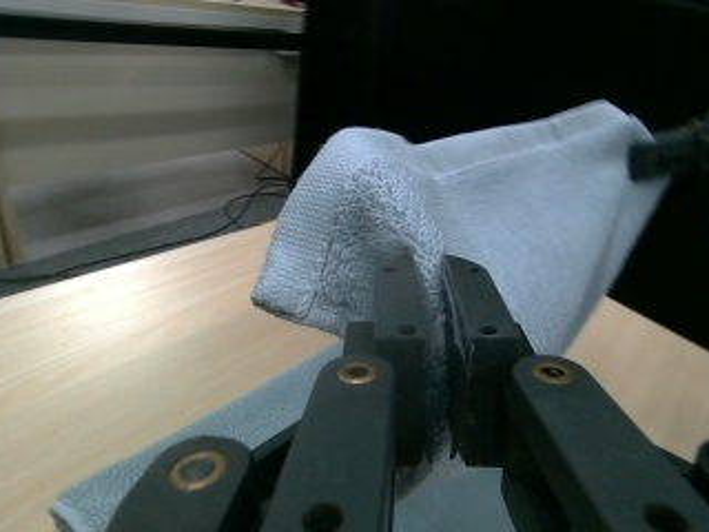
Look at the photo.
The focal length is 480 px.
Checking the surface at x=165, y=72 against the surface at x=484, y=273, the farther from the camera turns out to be the surface at x=165, y=72.
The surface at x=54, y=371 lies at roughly 35.9 cm from the camera.
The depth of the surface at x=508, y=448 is 7.8 cm.
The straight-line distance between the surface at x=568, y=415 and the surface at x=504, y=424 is 2.0 cm.
